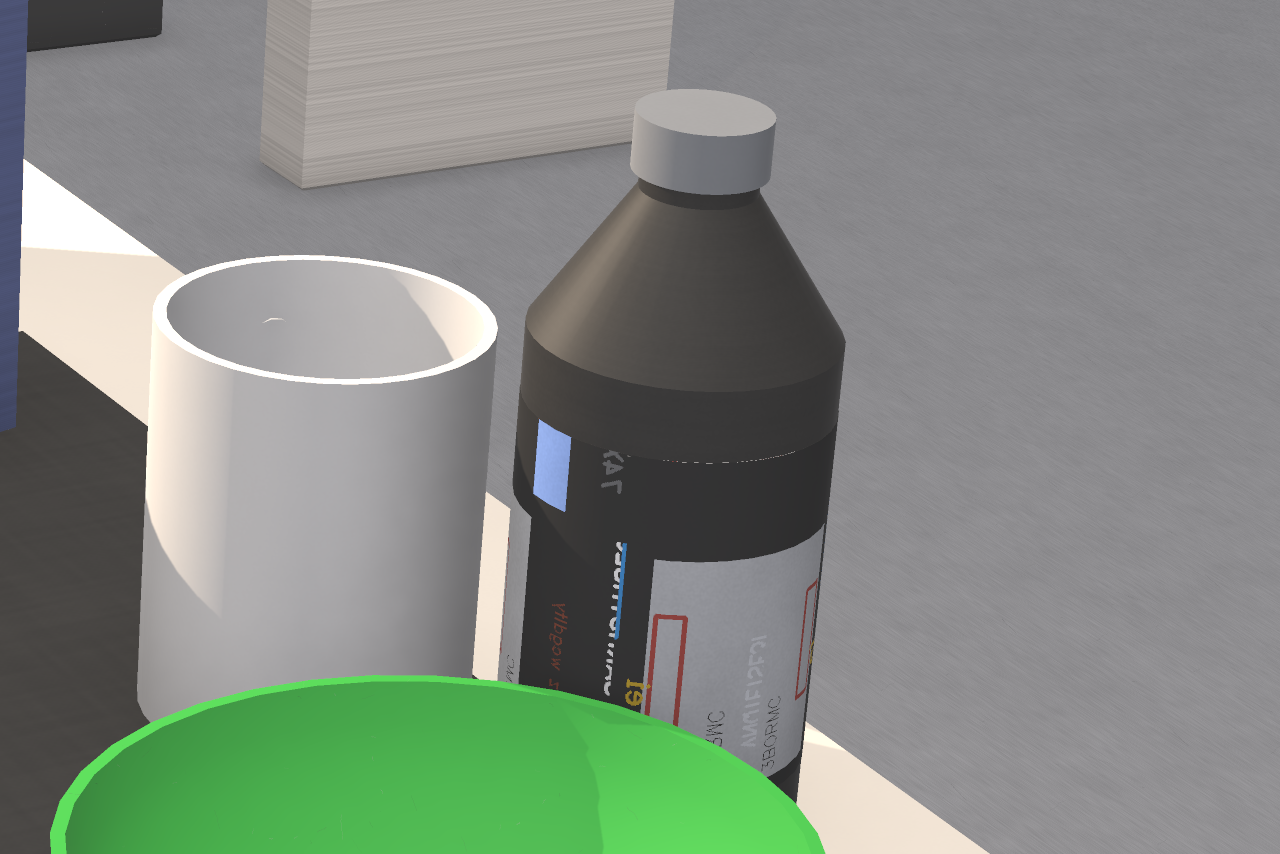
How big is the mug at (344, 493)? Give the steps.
True size ≈ 7.6 cm
Edge pixels: (146, 485), (484, 499)
Size in the image = √((484 − 146)² + (499 − 485)²) = 338 px
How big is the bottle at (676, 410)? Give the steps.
True size ≈ 13.4 cm
Edge pixels: (645, 714), (710, 90)
Size in the image = √((710 − 645)² + (714 − 90)²) = 627 px
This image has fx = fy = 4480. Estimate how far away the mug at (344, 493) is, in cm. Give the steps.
Depth = focal length × true size ÷ size in the image = 4480 × 7.6 ÷ 338 = 100.7 cm
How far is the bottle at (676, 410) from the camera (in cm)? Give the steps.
Depth = focal length × true size ÷ size in the image = 4480 × 13.4 ÷ 627 = 95.7 cm
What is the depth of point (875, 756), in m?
2.91
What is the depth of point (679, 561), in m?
0.95
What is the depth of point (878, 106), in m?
4.12
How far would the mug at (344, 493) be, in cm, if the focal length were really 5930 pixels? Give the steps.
Depth = focal length × true size ÷ size in the image = 5930 × 7.6 ÷ 338 = 133.3 cm
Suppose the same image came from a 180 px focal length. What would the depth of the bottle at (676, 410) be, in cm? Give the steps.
Depth = focal length × true size ÷ size in the image = 180 × 13.4 ÷ 627 = 3.8 cm
